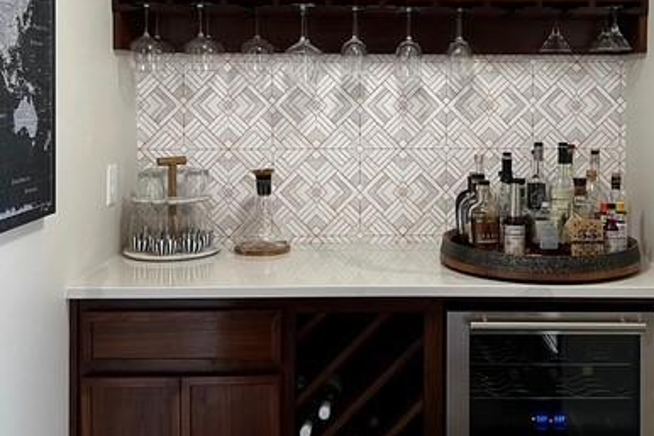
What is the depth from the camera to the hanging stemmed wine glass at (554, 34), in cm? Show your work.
Edges: (555, 12), (555, 55)
Physical span across the line of sight ≈ 14.4 cm
Span in pixels = 55 − 12 = 43 px
Focal length ≈ 890 px
Depth = focal length × physical span ÷ span in pixels = 890 × 14.4 ÷ 43 = 298.0 cm
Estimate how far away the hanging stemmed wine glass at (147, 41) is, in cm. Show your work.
Edges: (143, 3), (161, 64)
Physical span across the line of sight ≈ 20.2 cm
Span in pixels = √((161 − 143)² + (64 − 3)²) = 64 px
Depth = focal length × physical span ÷ span in pixels = 890 × 20.2 ÷ 64 = 280.9 cm
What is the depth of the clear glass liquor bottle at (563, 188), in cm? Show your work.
Edges: (562, 142), (561, 233)
Physical span across the line of sight ≈ 28.0 cm
Span in pixels = √((562 − 561)² + (233 − 142)²) = 91 px
Depth = focal length × physical span ÷ span in pixels = 890 × 28.0 ÷ 91 = 273.8 cm
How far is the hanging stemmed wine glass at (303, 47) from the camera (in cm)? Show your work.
Edges: (308, 5), (301, 88)
Physical span across the line of sight ≈ 28.9 cm
Span in pixels = √((308 − 301)² + (88 − 5)²) = 83 px
Depth = focal length × physical span ÷ span in pixels = 890 × 28.9 ÷ 83 = 309.9 cm
